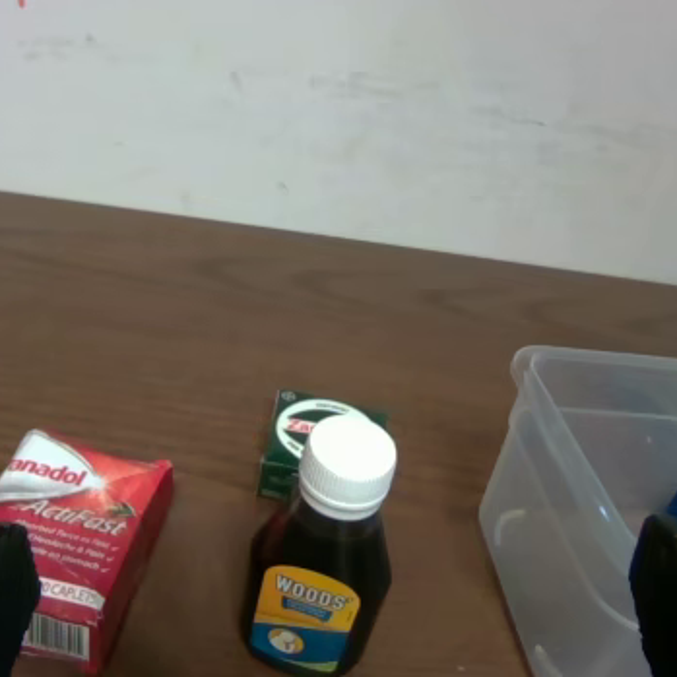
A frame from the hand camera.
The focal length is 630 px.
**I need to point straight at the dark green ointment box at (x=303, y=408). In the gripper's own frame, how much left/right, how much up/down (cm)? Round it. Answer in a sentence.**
In the gripper's own frame, pointing the fingers straight at the dark green ointment box at (x=303, y=408) calls for a shift of 1 centimeter left and 12 centimeters down.

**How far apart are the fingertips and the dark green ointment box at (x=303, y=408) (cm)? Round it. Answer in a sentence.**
Right now, the dark green ointment box at (x=303, y=408) is 25 centimeters from the gripper tips.

